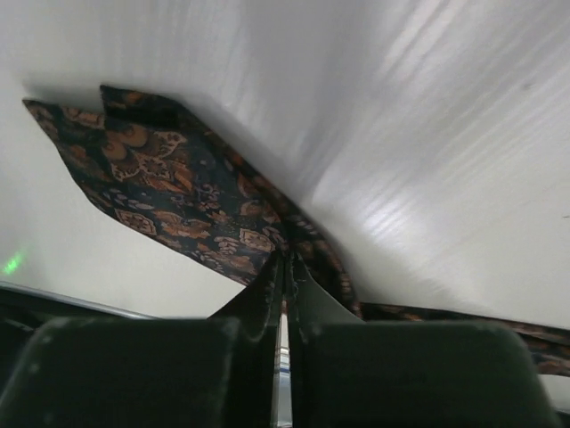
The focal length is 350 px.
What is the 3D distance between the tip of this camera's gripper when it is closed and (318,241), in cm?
1.8

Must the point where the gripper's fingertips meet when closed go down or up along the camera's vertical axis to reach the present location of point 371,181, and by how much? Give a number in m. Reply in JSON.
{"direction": "up", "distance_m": 0.030}

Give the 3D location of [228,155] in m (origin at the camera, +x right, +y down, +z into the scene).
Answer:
(-0.020, -0.021, 0.122)

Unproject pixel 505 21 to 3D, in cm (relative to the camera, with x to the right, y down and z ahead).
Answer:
(5.3, -4.6, 8.4)

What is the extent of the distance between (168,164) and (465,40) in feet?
0.322

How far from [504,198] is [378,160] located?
5.2cm

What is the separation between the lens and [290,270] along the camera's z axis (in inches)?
4.72

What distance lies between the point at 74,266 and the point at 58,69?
0.143 m

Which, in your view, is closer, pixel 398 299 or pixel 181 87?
pixel 181 87

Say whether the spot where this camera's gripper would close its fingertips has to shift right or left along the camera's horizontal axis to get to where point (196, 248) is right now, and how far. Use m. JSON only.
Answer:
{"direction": "left", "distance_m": 0.041}

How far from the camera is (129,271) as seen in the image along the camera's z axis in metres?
0.208

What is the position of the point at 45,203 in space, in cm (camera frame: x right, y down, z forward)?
(-11.1, -0.6, 16.2)

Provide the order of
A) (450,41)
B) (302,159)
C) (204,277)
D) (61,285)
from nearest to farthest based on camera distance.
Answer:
(450,41) → (302,159) → (204,277) → (61,285)

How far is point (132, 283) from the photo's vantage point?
0.727 feet

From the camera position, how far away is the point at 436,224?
14.6 centimetres

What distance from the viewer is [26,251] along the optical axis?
20.5cm

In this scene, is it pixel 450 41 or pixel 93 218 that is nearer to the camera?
pixel 450 41

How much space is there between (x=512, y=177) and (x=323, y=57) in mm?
80

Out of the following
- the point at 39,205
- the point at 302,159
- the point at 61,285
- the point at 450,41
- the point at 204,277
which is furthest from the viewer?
the point at 61,285

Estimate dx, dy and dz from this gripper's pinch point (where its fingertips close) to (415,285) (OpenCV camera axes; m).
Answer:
(0.071, 0.020, 0.039)

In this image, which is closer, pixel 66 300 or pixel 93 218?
pixel 93 218

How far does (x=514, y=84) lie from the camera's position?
96 mm

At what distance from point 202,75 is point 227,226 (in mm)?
65

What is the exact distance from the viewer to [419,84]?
0.324 ft

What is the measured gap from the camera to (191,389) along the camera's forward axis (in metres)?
0.032

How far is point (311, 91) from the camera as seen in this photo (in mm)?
104

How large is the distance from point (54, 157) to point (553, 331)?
278mm
